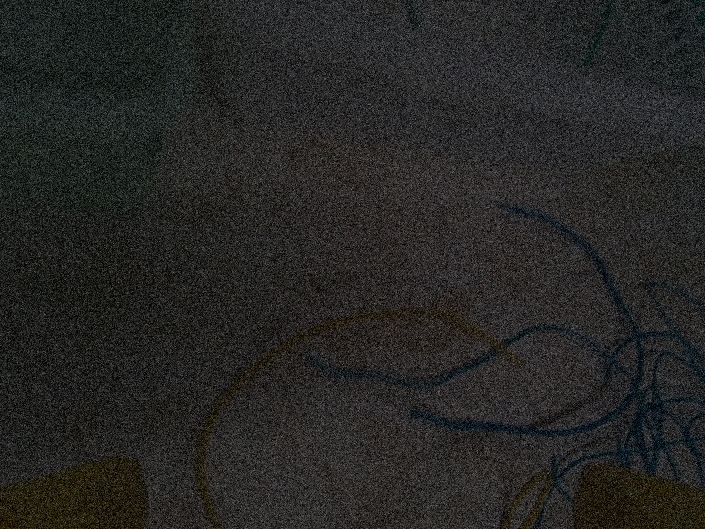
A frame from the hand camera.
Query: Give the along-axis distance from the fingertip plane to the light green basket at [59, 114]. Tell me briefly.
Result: The light green basket at [59, 114]: 4.4 centimetres.
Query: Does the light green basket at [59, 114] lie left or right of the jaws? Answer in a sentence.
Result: That's left.
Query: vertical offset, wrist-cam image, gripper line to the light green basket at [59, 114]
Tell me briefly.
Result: Approximately 6.2 centimetres up.
